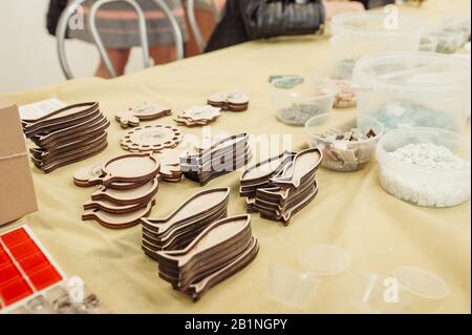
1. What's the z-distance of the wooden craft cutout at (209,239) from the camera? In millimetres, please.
~881 millimetres.
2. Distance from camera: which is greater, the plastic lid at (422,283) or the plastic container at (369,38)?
The plastic container.
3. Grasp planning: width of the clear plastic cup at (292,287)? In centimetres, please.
~5.9 centimetres.
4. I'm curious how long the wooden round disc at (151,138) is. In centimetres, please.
~10.7 centimetres.
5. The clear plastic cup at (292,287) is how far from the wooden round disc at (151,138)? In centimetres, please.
~47.1 centimetres.
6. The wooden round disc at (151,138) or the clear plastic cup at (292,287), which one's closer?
The clear plastic cup.
